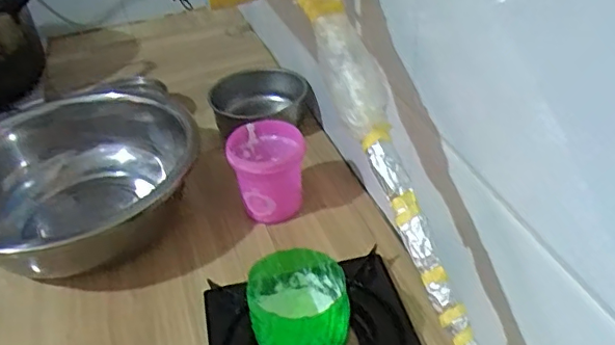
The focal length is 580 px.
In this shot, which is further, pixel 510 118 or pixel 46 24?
pixel 46 24

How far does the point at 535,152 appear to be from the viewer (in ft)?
1.618

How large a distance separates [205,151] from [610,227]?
0.581m

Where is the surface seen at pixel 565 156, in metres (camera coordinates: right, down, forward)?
(0.213, -0.013, 0.482)

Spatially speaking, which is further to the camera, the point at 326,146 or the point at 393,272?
the point at 326,146

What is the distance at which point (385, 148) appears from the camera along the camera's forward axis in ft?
1.573

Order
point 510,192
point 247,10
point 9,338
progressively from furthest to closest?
point 247,10 → point 9,338 → point 510,192

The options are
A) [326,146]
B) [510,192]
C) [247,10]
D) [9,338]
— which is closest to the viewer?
[510,192]

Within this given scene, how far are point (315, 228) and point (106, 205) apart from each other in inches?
11.48

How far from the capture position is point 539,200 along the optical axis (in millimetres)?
491

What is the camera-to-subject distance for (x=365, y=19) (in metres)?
0.646

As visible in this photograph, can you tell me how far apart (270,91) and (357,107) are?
0.509 meters

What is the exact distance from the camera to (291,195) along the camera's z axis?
2.395 feet

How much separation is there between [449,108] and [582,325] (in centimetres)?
21.3

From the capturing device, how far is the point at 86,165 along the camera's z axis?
83.3cm

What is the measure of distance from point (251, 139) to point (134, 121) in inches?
11.32

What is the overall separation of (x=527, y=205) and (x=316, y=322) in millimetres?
207

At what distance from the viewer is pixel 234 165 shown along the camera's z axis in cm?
69.4

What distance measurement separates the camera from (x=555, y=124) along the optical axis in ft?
1.603

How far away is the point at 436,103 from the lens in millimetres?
534

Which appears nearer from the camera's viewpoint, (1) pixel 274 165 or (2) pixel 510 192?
(2) pixel 510 192

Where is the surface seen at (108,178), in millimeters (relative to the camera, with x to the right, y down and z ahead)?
(-289, 8, 849)

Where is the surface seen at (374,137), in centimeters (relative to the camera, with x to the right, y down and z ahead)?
(5.5, -2.8, 47.8)
